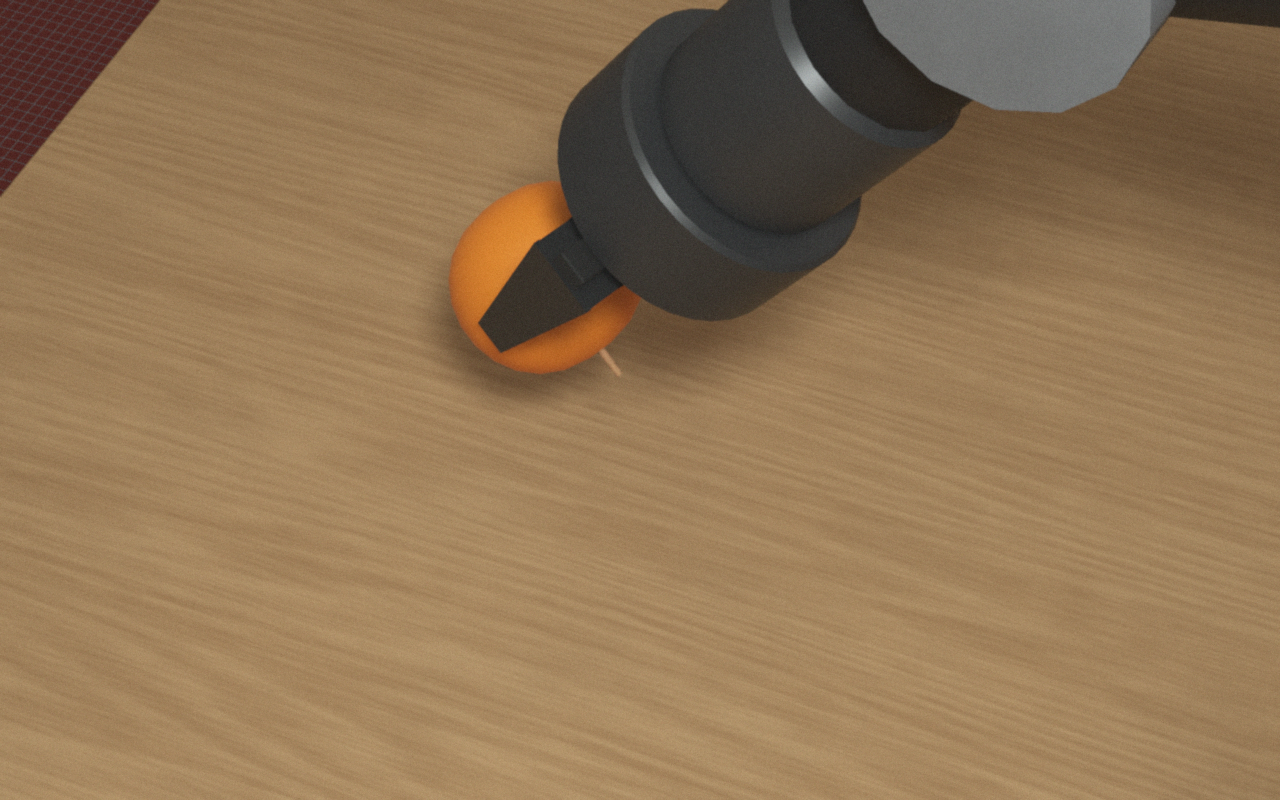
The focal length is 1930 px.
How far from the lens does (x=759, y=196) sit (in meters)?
0.508

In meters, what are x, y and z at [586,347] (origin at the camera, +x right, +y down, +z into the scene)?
(-0.017, -0.016, 0.603)

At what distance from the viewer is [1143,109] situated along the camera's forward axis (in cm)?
80.5

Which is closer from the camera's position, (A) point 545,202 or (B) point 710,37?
(B) point 710,37

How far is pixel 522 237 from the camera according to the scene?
1.933 ft

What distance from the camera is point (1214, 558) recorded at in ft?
2.174

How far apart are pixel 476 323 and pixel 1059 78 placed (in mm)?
230

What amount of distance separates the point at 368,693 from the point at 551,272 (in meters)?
0.165

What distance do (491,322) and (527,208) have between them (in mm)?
38

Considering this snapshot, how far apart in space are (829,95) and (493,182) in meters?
0.310

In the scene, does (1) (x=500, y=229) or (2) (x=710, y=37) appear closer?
(2) (x=710, y=37)

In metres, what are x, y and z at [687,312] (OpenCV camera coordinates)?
(0.013, -0.025, 0.545)

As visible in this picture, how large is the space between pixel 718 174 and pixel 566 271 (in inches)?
2.17

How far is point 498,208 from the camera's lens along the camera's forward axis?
1.971 feet

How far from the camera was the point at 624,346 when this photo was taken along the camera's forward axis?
716 millimetres

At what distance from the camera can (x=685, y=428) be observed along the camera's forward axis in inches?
27.25

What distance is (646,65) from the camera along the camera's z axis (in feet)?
1.721

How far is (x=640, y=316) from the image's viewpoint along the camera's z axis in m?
0.725

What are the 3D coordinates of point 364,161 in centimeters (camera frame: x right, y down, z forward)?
(-11.0, -9.6, 77.3)

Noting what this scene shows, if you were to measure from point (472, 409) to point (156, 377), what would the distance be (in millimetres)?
116

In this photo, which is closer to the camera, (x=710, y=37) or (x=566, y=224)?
(x=710, y=37)

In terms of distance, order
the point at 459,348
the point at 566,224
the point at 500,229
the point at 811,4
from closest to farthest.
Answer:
the point at 811,4 → the point at 566,224 → the point at 500,229 → the point at 459,348

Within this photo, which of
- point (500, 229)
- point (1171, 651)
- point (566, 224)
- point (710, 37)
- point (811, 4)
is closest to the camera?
point (811, 4)
